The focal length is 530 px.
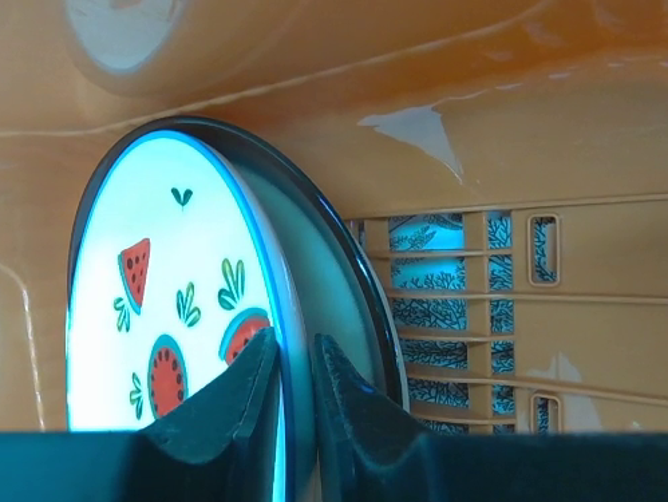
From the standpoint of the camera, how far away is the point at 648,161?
0.165m

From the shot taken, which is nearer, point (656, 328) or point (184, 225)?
point (656, 328)

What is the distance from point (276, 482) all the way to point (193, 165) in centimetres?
11.5

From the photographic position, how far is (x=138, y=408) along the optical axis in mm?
236

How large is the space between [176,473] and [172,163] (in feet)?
0.556

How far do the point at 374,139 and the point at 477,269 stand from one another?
6.5cm

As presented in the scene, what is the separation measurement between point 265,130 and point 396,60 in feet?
0.254

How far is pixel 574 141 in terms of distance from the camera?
176 millimetres

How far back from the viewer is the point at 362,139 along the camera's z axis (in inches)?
8.48

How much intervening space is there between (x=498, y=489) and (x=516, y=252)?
0.167 meters

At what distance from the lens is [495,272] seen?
0.638ft

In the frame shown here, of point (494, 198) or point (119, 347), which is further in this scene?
point (119, 347)

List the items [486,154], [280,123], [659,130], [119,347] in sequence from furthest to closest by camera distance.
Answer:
[119,347] > [280,123] > [486,154] > [659,130]

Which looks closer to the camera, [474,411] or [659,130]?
[659,130]

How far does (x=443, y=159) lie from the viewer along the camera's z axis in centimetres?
20.0

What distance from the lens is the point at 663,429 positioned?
16.8 cm

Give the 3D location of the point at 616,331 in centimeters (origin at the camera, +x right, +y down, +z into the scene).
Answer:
(9.1, 2.6, 17.4)

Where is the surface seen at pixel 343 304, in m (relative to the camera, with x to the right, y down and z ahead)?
(0.003, 0.016, 0.156)

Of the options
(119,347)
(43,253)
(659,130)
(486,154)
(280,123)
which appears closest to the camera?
(659,130)

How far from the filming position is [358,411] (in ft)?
0.287

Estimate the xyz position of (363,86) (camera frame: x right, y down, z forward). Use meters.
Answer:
(0.010, -0.058, 0.191)

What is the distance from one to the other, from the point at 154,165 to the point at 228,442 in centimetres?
15.6

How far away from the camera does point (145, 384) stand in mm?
233
